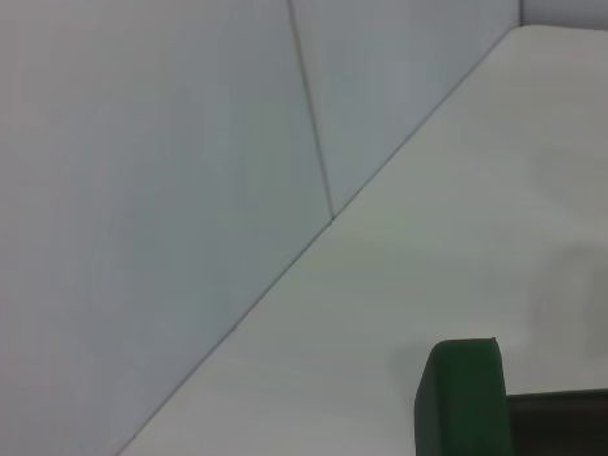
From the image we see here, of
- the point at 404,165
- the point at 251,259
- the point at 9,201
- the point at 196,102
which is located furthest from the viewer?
the point at 404,165

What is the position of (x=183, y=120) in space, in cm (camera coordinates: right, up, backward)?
(-7.2, 6.4, -47.8)

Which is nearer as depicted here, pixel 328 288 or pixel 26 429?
pixel 26 429

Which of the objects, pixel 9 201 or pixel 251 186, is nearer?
pixel 9 201

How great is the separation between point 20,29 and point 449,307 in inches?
13.21

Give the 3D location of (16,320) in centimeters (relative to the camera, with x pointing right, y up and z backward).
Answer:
(-14.9, -4.8, -41.1)

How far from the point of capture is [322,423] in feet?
1.646

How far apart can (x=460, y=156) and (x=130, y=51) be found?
0.363 m

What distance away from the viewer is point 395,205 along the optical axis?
2.188ft

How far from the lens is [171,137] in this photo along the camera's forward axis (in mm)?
473

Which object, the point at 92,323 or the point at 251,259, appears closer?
the point at 92,323

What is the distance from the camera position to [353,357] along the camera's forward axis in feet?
1.776

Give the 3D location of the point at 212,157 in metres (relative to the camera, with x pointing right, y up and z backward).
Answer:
(-0.059, 0.045, -0.510)

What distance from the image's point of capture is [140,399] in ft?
1.680

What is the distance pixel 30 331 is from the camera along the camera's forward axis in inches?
16.56

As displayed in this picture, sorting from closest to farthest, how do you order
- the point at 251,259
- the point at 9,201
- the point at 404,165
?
the point at 9,201
the point at 251,259
the point at 404,165

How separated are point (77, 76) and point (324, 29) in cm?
22.7

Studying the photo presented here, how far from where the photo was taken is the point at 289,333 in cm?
57.0

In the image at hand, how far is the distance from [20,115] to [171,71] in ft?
0.341

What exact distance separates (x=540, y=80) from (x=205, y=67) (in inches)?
16.53

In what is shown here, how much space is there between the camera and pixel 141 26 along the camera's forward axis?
0.431 m

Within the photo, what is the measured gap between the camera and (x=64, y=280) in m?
0.431

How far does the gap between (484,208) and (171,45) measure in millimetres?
303
